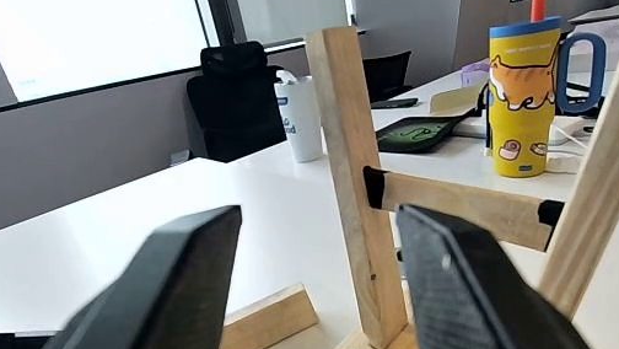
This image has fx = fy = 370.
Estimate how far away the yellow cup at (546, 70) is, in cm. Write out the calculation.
True size ≈ 19.5 cm
Opposite edges: (545, 165), (548, 18)
Apparent size = √((548 − 545)² + (165 − 18)²) = 147 px
Depth = focal length × true size / apparent size = 370 × 19.5 / 147 = 49.1 cm
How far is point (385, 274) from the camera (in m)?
0.258
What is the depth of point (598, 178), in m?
0.150
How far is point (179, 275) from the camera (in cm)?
6.6
